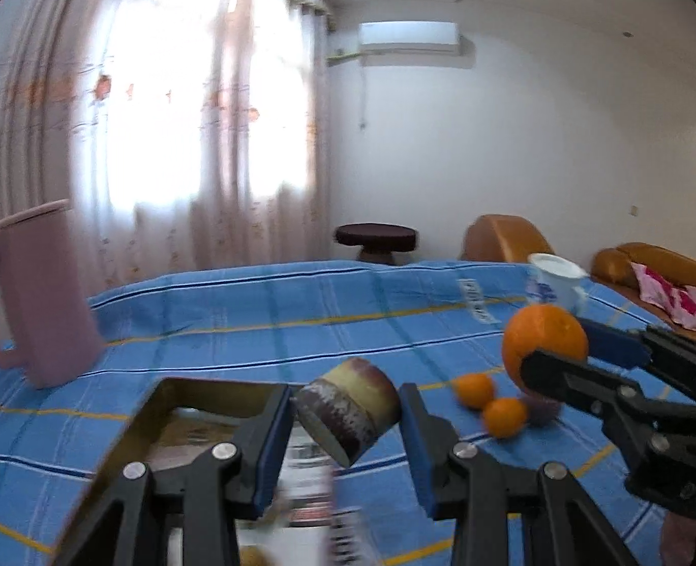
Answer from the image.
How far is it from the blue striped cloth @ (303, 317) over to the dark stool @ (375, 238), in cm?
Around 174.1 cm.

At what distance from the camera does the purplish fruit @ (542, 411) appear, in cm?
I'd estimate 22.0 cm.

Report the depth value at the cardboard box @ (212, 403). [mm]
232 mm.

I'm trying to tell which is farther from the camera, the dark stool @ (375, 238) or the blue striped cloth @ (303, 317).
The dark stool is farther.

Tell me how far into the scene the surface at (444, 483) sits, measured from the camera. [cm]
6.4 cm.

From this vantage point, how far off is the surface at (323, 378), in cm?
About 10.6 cm.

